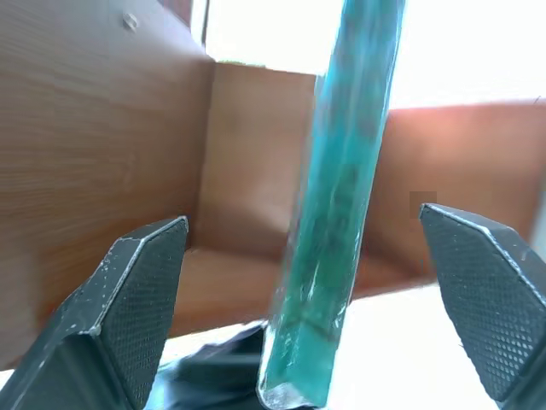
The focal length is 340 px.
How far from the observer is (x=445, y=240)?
3.59 inches

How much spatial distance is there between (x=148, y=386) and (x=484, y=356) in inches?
3.03

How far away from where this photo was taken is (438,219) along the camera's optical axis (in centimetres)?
9.5

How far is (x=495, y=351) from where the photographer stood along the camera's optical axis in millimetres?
71

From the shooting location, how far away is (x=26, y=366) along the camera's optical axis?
56mm

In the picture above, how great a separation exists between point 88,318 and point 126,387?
1.8 cm

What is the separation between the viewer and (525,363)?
0.064m

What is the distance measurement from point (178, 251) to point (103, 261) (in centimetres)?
3.0

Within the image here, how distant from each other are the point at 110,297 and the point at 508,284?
0.080m

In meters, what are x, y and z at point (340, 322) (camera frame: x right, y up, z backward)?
(0.018, -0.031, -0.090)

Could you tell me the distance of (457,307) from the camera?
85 millimetres

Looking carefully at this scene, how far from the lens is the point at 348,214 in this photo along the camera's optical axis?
3.67 inches

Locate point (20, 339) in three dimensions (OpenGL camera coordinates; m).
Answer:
(-0.108, -0.057, -0.141)

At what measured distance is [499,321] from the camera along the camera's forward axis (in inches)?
2.78

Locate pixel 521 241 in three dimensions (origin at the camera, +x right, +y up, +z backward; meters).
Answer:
(0.055, -0.008, -0.074)

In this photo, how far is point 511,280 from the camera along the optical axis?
68mm

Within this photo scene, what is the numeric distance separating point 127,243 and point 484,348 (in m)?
0.084

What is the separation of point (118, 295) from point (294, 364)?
0.055 metres
